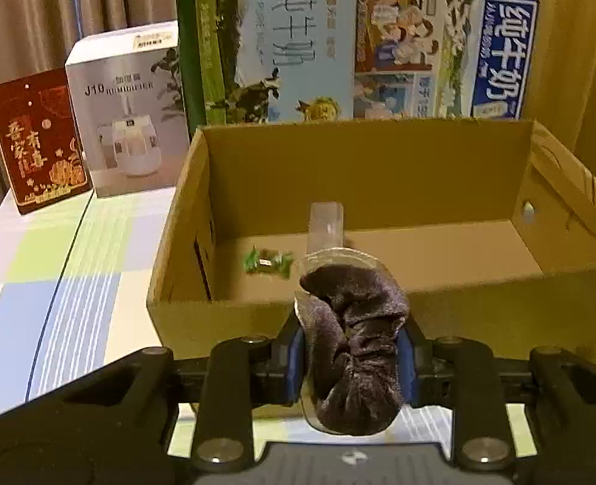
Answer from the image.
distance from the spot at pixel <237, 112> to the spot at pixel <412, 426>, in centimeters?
39.4 cm.
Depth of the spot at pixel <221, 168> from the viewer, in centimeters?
42.4 cm.
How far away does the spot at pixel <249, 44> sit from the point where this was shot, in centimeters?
47.3 cm.
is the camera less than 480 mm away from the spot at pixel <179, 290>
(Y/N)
Y.
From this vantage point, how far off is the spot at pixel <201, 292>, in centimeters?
35.6 cm.
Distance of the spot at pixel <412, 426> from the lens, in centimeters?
31.1 cm.
